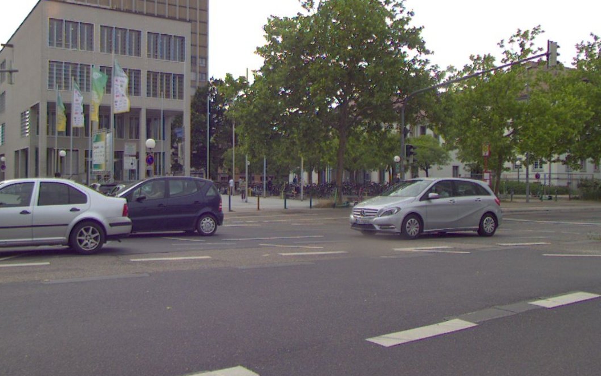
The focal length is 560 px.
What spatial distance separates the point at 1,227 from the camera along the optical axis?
945cm

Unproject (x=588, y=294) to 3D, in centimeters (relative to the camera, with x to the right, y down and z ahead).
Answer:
(360, 128, 786)

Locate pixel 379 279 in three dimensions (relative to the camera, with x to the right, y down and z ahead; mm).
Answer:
(1081, 1240, 8313)

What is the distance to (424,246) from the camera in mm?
12132

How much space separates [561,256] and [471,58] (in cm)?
3085

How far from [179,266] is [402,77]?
22875 millimetres

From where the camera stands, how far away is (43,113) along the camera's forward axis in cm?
5336

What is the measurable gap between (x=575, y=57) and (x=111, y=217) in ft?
146

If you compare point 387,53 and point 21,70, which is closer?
point 387,53

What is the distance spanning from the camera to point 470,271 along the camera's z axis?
363 inches

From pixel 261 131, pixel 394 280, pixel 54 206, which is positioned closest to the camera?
pixel 394 280

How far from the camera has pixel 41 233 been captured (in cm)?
981

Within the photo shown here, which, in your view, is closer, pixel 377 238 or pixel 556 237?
pixel 377 238

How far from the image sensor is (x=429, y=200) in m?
15.2

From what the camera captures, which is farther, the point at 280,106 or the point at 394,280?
the point at 280,106

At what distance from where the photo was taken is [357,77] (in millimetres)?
28203

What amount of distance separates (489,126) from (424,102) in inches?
392

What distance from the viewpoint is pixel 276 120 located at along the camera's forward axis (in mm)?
27452

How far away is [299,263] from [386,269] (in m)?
1.36

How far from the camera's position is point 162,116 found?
222ft

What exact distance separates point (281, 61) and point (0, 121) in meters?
59.0

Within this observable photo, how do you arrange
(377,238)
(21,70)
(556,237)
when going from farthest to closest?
(21,70)
(556,237)
(377,238)

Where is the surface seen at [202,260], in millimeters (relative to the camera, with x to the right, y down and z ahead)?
(-1641, 1156, 9212)
